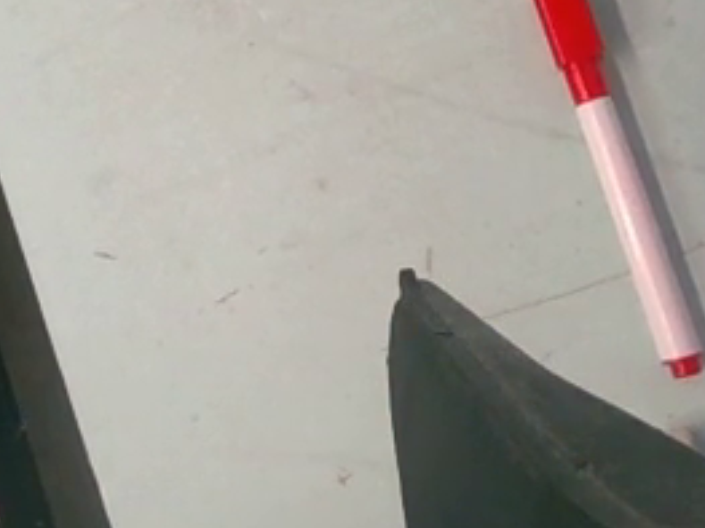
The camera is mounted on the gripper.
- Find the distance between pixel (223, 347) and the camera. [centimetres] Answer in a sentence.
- Along the camera's viewing axis, pixel (223, 347) is 32.9 cm out.
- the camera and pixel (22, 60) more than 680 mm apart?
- No
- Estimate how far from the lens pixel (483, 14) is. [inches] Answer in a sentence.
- From the viewpoint of this photo, pixel (483, 14) is 12.3 in away.
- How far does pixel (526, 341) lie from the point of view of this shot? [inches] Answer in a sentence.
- Pixel (526, 341) lies at roughly 12.2 in from the camera.
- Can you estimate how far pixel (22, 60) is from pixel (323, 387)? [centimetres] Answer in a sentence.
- Going straight from pixel (323, 387) to pixel (22, 60) covers 13.5 cm.
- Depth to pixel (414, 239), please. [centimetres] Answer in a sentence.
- The range from the camera to pixel (414, 239) is 31.7 cm.
